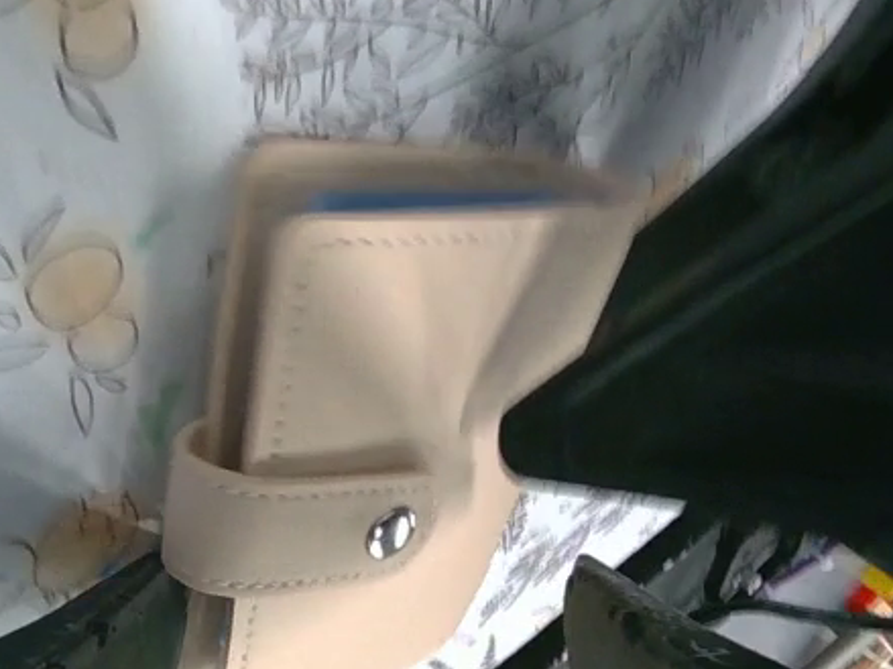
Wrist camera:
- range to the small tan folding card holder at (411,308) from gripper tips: 45 millimeters
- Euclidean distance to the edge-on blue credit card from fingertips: 61 millimeters
